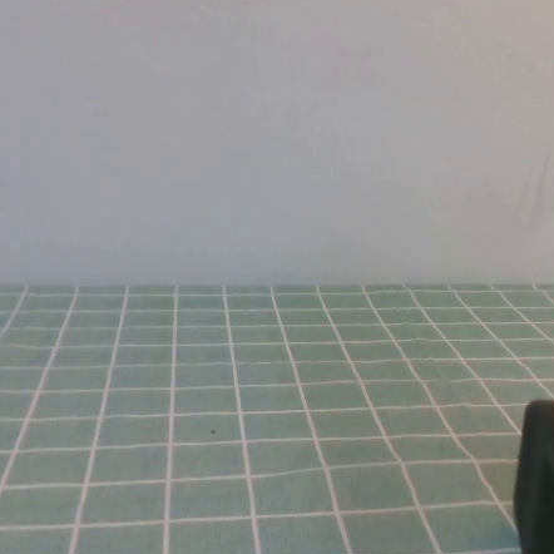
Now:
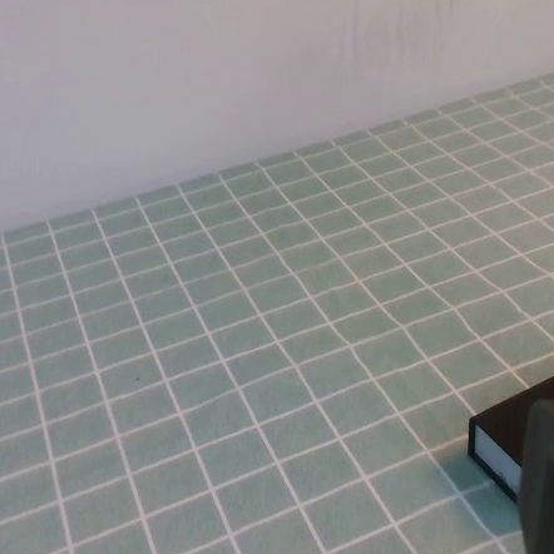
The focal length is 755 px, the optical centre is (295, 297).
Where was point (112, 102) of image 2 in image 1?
[276, 180]
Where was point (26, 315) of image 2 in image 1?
[121, 351]
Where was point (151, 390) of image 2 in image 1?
[223, 446]
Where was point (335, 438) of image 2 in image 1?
[434, 553]
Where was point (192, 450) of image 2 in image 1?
[249, 517]
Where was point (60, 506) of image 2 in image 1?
[74, 531]
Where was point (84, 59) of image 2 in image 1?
[262, 130]
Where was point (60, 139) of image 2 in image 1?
[215, 205]
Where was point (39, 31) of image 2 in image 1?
[228, 92]
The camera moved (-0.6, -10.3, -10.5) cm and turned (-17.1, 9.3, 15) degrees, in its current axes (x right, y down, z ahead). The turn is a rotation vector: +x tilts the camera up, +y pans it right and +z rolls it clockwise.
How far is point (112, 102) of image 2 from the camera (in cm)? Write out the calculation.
Same point in image 1: (276, 180)
Lens distortion: small
Corrected for the turn = (276, 180) rotated by (17.1, -9.3, -15) degrees = (79, -45)
Shift in y = -45 − 102 = -147 px
Pixels from centre = -45 − 297 = -342 px
Depth = (focal length × move down − pixels from centre × move ahead) / shift = (755 × (-10.3) − (-342) × (-10.5)) / (-147) = (-7776.5 − 3591) / (-147) = -11367.5 / (-147) = 77.3 cm
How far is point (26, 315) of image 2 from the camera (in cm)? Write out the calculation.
Same point in image 1: (121, 351)
Lens distortion: small
Corrected for the turn = (121, 351) rotated by (17.1, -9.3, -15) degrees = (-26, 186)
Shift in y = 186 − 315 = -129 px
Pixels from centre = 186 − 297 = -111 px
Depth = (focal length × move down − pixels from centre × move ahead) / shift = (755 × (-10.3) − (-111) × (-10.5)) / (-129) = (-7776.5 − 1165.5) / (-129) = -8942 / (-129) = 69.3 cm
